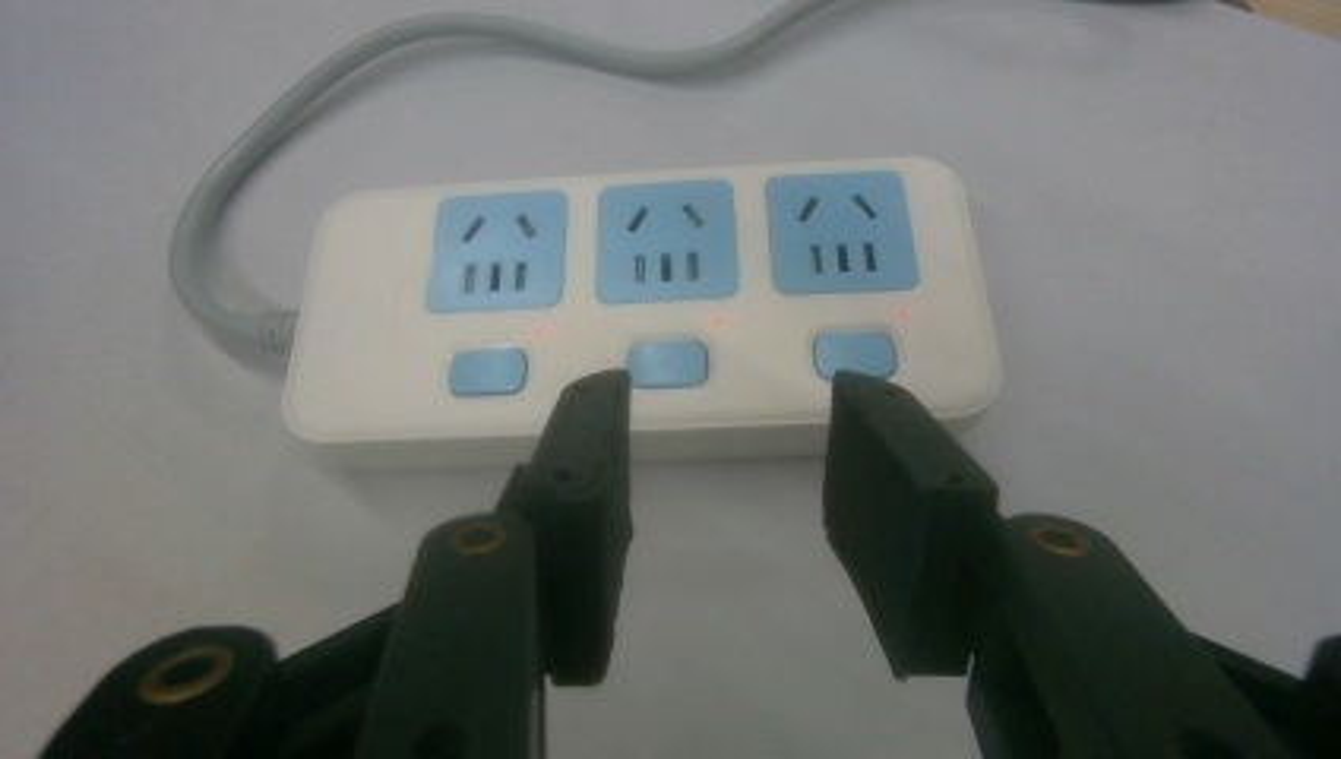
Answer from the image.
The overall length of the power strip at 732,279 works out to 0.166 m.
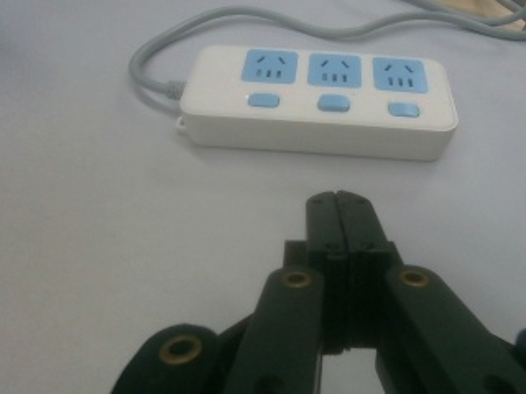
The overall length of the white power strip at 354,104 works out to 0.163 m.
